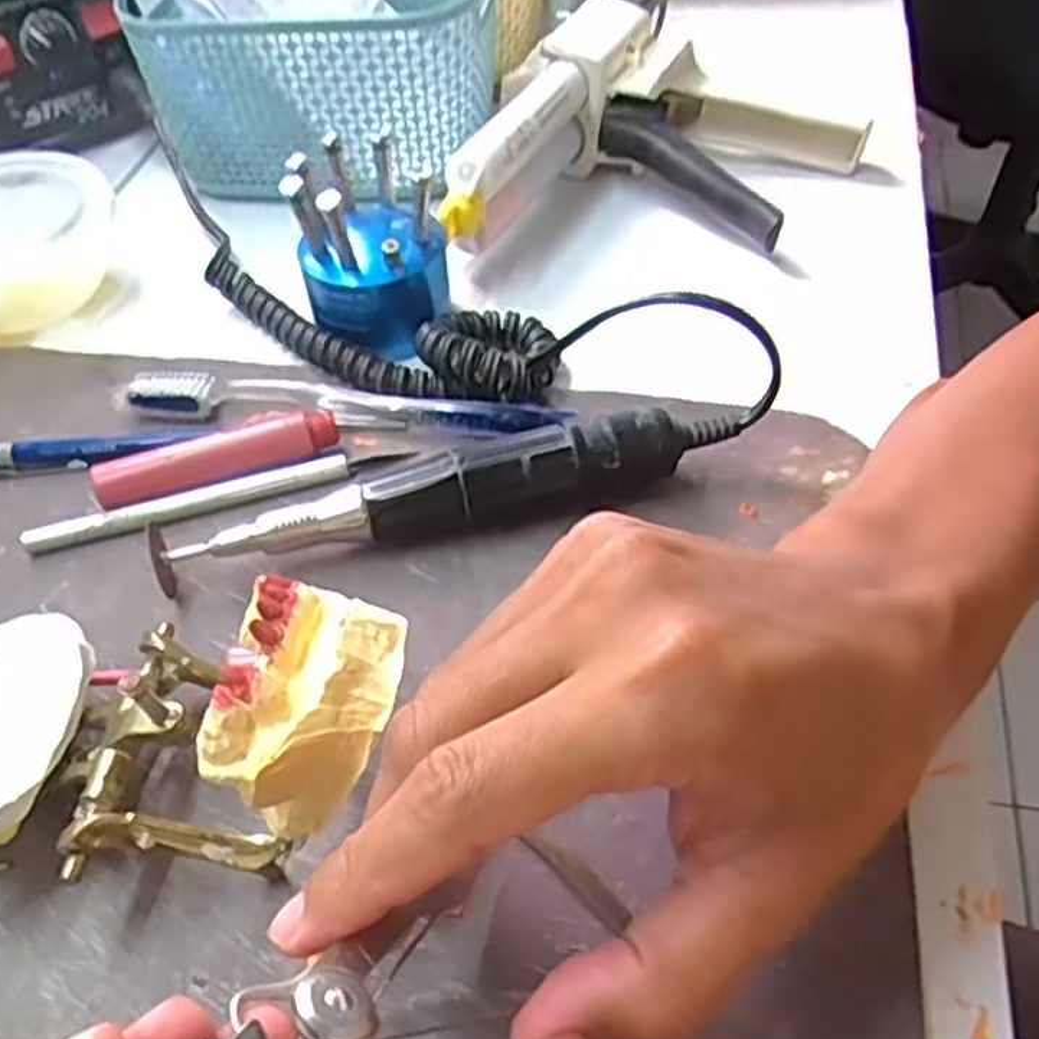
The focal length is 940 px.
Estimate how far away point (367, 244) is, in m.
0.343
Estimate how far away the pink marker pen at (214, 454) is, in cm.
33.9
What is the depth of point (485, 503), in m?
0.299
